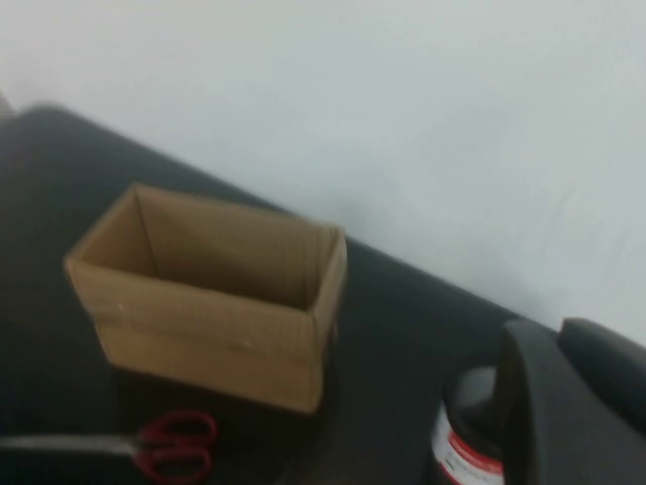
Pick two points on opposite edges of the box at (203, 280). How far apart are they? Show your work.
Real size ~ 15.9 cm
Edge pixels: (181, 380), (221, 202)
Size in the image = sqrt((221 - 181)**2 + (380 - 202)**2) = 182 px
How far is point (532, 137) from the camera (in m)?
0.49
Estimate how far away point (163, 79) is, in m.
0.72
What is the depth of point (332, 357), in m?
0.57
